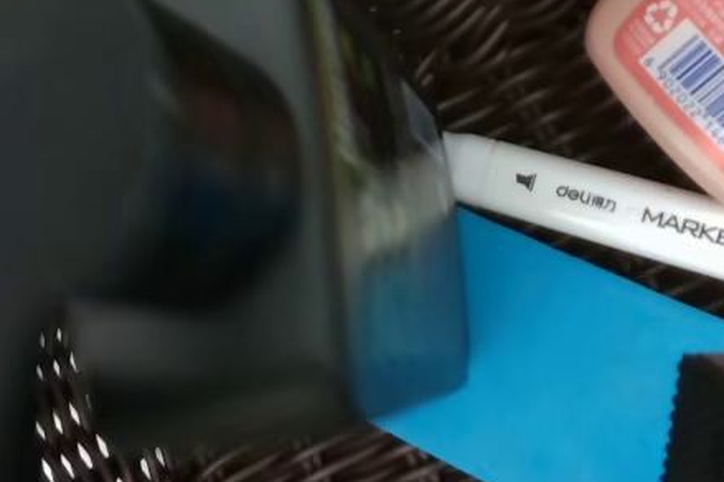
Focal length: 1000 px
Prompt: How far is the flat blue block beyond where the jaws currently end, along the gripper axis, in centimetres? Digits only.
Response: 6.8

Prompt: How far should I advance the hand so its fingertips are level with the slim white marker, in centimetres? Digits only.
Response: 8.1

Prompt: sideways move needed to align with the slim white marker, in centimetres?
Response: 6.3 to the right

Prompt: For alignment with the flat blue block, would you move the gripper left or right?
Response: right

